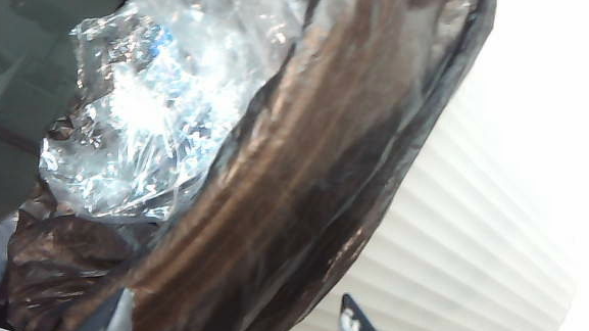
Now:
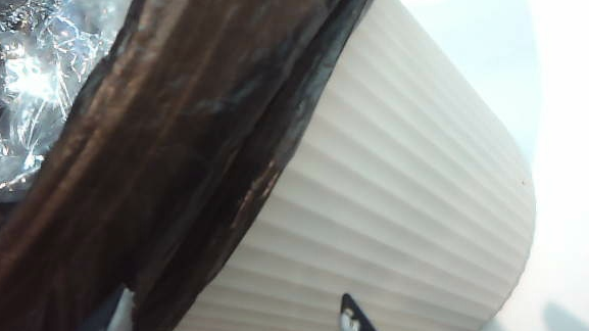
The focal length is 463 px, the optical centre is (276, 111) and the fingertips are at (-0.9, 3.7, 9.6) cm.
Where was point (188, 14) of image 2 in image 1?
[311, 109]
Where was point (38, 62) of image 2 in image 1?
[143, 95]
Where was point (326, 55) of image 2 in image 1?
[415, 137]
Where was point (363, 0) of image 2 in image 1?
[452, 88]
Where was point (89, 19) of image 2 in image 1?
[190, 61]
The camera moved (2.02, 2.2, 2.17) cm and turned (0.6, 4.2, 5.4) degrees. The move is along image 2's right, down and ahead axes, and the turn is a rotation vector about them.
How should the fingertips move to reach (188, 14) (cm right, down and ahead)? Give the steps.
Same point in image 1: (311, 109)
Lens distortion: small
Without the rotation = (311, 109) rotated by (-0.6, -4.2, -5.4) degrees = (277, 112)
Parallax in y = 112 - 14 = 98 px
Pixels from centre = 112 - 111 = 1 px
Depth = (focal length × move down - pixels from centre × move ahead) / parallax = (463 × 2.2 - 1 × 2.17) / 98 = (1018.6 - 2.17) / 98 = 1016.43 / 98 = 10.4 cm
Right of the camera = (x - centre x) × depth / focal length = (188 - 276) × 10.4 / 463 = -2.0 cm
Down from the camera = (y - centre y) × depth / focal length = (14 - 111) × 10.4 / 463 = -2.2 cm
From the fingertips = (right, down, depth) - fingertips = (-2.0, -2.2, 10.4) - (-0.9, 3.7, 9.6) = (-1.1, -5.9, 0.8) cm
Between the fingers? no
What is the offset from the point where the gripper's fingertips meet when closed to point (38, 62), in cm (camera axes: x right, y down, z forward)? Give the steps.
Same point in image 1: (143, 95)
Lens distortion: small
Without the rotation = (143, 95) rotated by (-0.6, -4.2, -5.4) degrees = (105, 114)
Parallax in x = 105 - 38 = 67 px
Pixels from centre = 105 - 276 = -171 px
Depth = (focal length × move right - pixels from centre × move ahead) / parallax = (463 × 2.02 - (-171) × 2.17) / 67 = (935.26 - (-371.07)) / 67 = 1306.33 / 67 = 19.5 cm
Right of the camera = (x - centre x) × depth / focal length = (38 - 276) × 19.5 / 463 = -10.0 cm
Down from the camera = (y - centre y) × depth / focal length = (62 - 111) × 19.5 / 463 = -2.1 cm
From the fingertips = (right, down, depth) - fingertips = (-10.0, -2.1, 19.5) - (-0.9, 3.7, 9.6) = (-9.1, -5.8, 9.9) cm
Between the fingers? no
